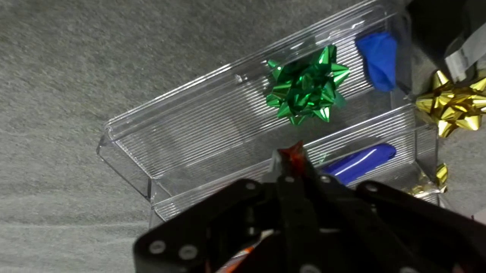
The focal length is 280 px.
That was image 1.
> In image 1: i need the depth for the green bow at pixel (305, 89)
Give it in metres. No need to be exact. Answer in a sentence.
In camera coordinates, the green bow at pixel (305, 89) has a depth of 0.21 metres.
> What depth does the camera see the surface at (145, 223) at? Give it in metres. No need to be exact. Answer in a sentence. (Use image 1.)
The surface at (145, 223) sits 0.35 metres from the camera.
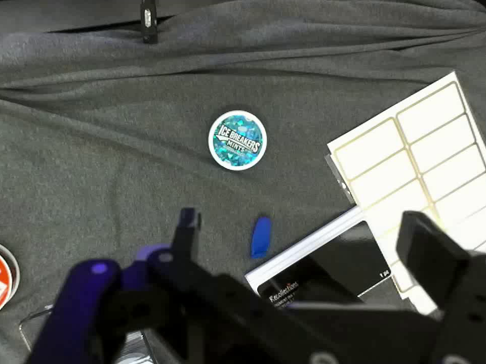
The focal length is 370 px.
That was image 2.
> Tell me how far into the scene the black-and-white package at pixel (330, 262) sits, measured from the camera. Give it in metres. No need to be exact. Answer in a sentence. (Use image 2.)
Measured from the camera, the black-and-white package at pixel (330, 262) is 0.53 metres away.
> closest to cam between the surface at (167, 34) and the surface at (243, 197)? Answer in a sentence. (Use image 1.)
From the camera's viewpoint, the closer of the surface at (167, 34) and the surface at (243, 197) is the surface at (243, 197).
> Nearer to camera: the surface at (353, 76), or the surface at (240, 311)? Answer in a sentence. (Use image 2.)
Looking at the surface at (353, 76) and the surface at (240, 311), what sits nearer the lens is the surface at (240, 311).
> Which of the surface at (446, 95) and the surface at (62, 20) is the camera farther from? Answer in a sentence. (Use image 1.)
Of the surface at (446, 95) and the surface at (62, 20), the one farther from the camera is the surface at (446, 95).
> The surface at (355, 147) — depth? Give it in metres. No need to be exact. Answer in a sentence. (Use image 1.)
The z-distance from the camera to the surface at (355, 147) is 0.25 metres.
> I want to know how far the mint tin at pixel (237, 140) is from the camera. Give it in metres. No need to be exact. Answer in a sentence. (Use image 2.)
The range from the camera to the mint tin at pixel (237, 140) is 0.48 metres.
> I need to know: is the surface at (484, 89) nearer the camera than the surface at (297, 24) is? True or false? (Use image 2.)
False.
